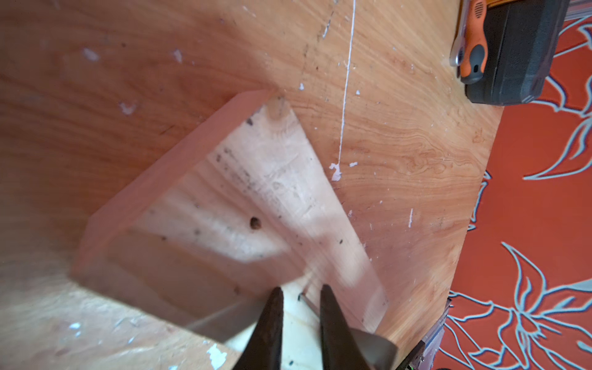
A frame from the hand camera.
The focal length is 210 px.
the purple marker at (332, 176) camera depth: purple marker not visible
foreground pick, the spot at (172, 335) vs the spot at (281, 316): the spot at (281, 316)
measured depth of the wood block at (244, 179): 7.4 centimeters
